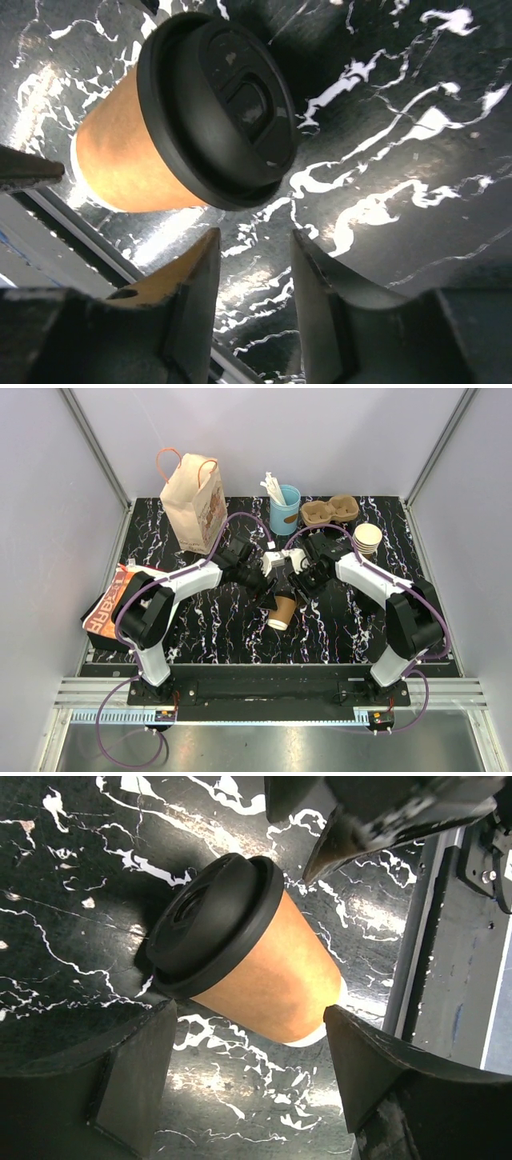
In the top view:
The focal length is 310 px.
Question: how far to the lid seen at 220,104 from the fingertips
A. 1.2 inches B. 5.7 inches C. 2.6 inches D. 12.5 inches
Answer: C

